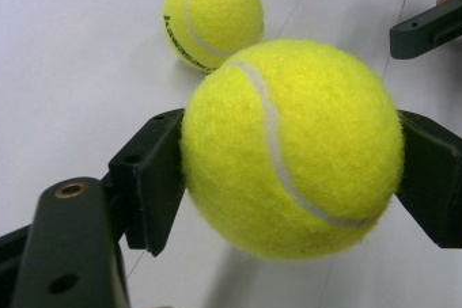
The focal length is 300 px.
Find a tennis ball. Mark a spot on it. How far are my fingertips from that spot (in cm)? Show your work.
Where the fingertips would meet: pixel (280, 142), depth: about 10.8 cm
Tennis ball: pixel (292, 143), depth: about 5.9 cm
Forward = object depth - fingertip depth = 5.9 - 10.8 = -4.9 cm
Right of the fingertips: about 0.0 cm
Down from the fingertips: about 0.2 cm
Distance = sqrt(forward^2 + right^2 + down^2) = sqrt((-4.9)^2 + 0.0^2 + 0.2^2) = 4.9 cm
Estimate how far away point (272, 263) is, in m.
0.153
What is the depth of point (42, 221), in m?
0.060
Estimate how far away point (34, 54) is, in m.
0.208
